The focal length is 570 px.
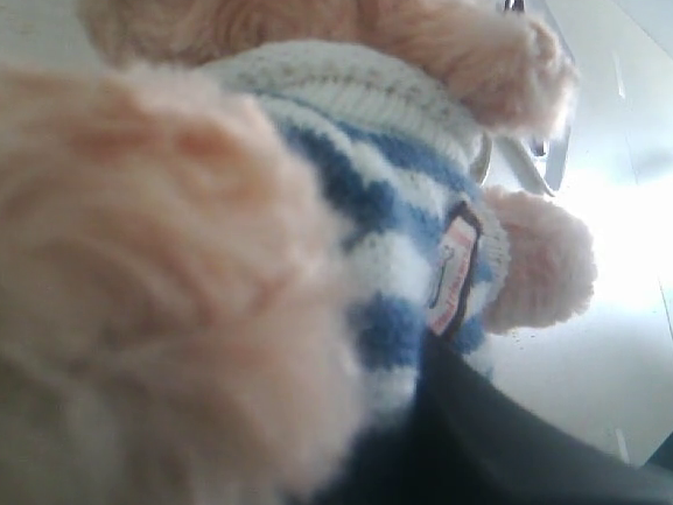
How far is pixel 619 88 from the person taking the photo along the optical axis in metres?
0.957

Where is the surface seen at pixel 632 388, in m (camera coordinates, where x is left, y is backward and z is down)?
(-0.339, -0.683, 0.155)

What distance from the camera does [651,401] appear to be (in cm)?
71.9

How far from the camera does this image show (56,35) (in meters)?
0.242

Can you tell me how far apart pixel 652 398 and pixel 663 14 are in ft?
3.251

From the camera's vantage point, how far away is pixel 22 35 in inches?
9.10

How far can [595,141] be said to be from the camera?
792 mm

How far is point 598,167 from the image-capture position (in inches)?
30.62

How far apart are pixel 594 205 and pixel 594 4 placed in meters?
0.439

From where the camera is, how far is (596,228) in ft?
2.346

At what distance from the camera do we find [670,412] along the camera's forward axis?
2.499ft

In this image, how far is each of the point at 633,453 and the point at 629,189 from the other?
0.392 meters

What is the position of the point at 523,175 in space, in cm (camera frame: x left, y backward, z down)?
(-18.9, -58.6, -7.9)

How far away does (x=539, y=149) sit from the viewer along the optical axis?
0.634 m

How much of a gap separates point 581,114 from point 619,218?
151 millimetres

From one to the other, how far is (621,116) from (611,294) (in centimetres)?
36.8

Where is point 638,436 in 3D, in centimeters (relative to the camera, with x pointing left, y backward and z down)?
(-33.2, -66.1, 20.2)
